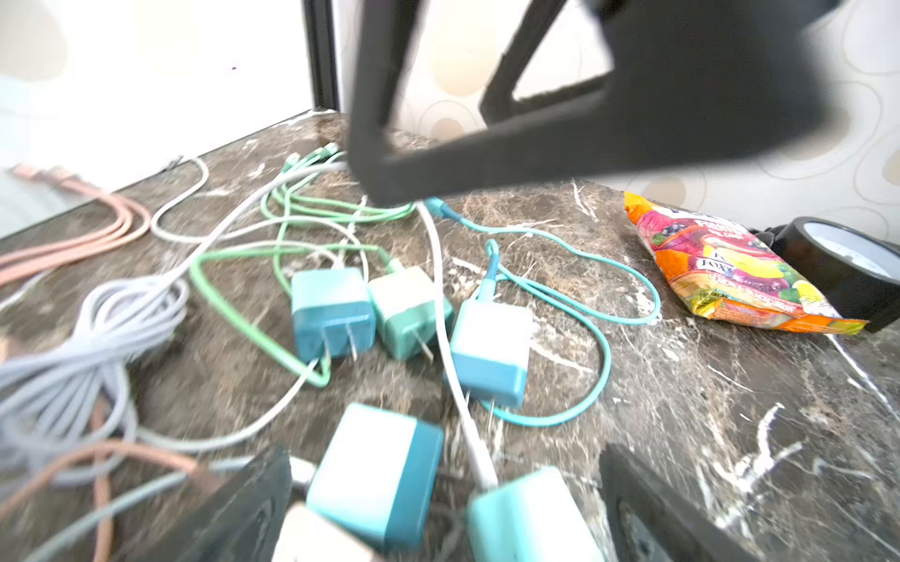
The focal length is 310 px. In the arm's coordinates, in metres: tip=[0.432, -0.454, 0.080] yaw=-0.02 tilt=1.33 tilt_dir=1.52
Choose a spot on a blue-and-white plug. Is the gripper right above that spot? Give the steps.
Blue-and-white plug: pixel (375, 467)
Going straight down, the gripper lands at: (431, 507)
Gap right in the image ≈ -0.022 m
Gap up in the image ≈ 0.012 m
Image right, in the arm's axes = (cos(yaw), sin(yaw)) = (cos(-0.02), sin(-0.02)) = (1.000, -0.020)
Image up, in the arm's axes = (-sin(yaw), cos(yaw)) = (0.020, 1.000)
Move = gap right · image right + gap up · image up = -0.022 · (1.000, -0.020) + 0.012 · (0.020, 1.000) = (-0.022, 0.012) m
Goal = tip + move = (0.432, -0.454) + (-0.022, 0.012) = (0.410, -0.442) m
Length of the move = √((-0.022)² + 0.012²) = 0.025 m
Lined up (within 0.02 m)? 0.025 ≥ 0.02, so no
